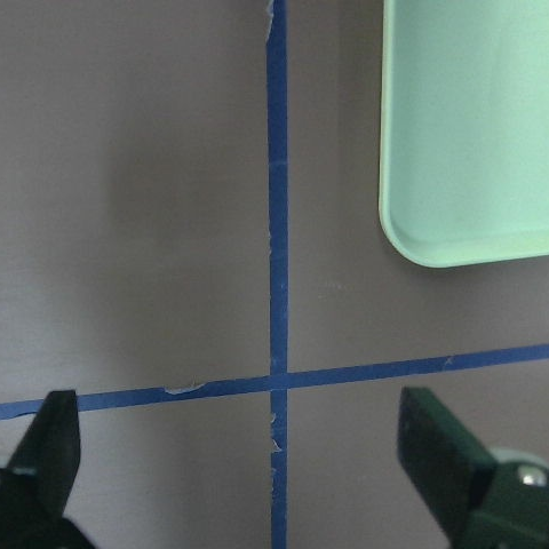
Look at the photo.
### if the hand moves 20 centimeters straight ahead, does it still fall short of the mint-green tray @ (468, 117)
Nope

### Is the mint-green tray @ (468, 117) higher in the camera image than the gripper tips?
Yep

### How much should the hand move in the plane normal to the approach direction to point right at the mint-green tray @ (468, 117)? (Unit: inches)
Right by 4.7 inches; up by 3.6 inches

